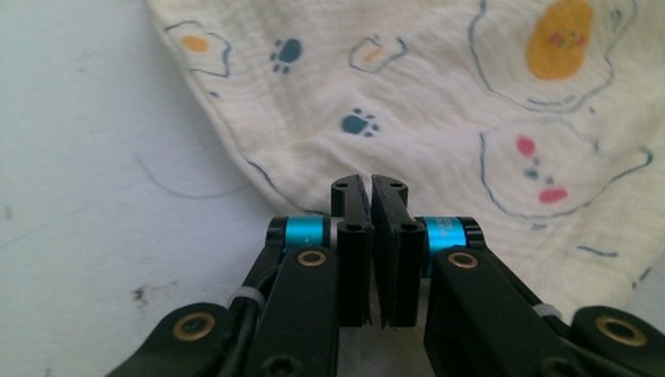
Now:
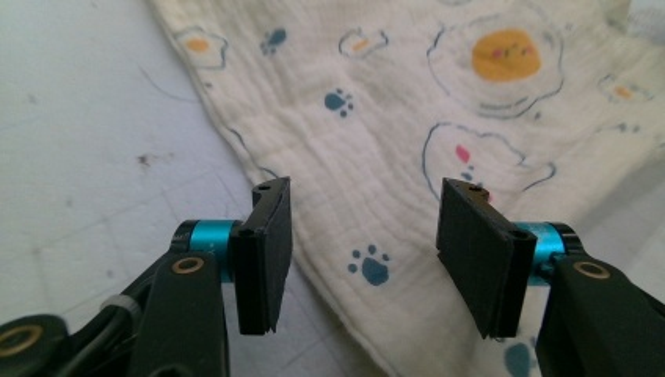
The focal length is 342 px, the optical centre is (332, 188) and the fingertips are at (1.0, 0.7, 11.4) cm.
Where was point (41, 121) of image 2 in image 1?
[16, 247]
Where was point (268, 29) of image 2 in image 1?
[280, 36]
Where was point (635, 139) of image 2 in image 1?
out of view
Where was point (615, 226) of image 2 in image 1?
out of view
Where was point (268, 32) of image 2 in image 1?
[280, 40]
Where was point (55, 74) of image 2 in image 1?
[35, 173]
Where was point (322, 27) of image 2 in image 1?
[340, 37]
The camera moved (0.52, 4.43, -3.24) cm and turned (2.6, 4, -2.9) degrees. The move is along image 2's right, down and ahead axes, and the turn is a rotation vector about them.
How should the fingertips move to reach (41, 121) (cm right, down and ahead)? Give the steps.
In image 1: (16, 247)
Lens distortion: small
Without the rotation = (16, 247) rotated by (-2.6, -4, 2.9) degrees = (-38, 250)
Shift in y = 250 − 121 = 129 px
Pixels from centre = 250 − 188 = 62 px
Depth = (focal length × move down − pixels from centre × move ahead) / shift = (342 × 4.43 − 62 × (-3.24)) / 129 = (1515.06 − (-200.88)) / 129 = 1715.94 / 129 = 13.3 cm
Right of the camera ≈ -11.5 cm
Down from the camera ≈ -2.6 cm
From the fingertips = (right, down, depth) − fingertips = (-11.5, -2.6, 13.3) − (1.0, 0.7, 11.4) = (-12.5, -3.3, 1.9) cm
Between the fingers? no
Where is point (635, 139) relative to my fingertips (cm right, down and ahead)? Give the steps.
In image 1: out of view, so can't triangulate
Depth ≈ 17.2 cm
Right of the camera ≈ 15.4 cm
Down from the camera ≈ -2.5 cm
From the fingertips = (right, down, depth) − fingertips = (15.4, -2.5, 17.2) − (1.0, 0.7, 11.4) = (14.4, -3.2, 5.8) cm
Between the fingers? no
